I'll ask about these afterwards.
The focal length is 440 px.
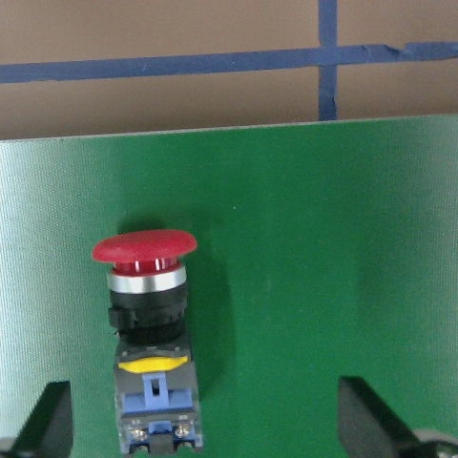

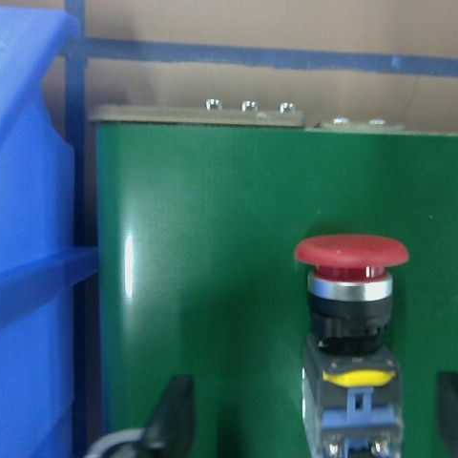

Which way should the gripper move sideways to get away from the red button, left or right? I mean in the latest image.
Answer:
left
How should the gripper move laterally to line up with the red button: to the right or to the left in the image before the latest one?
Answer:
left
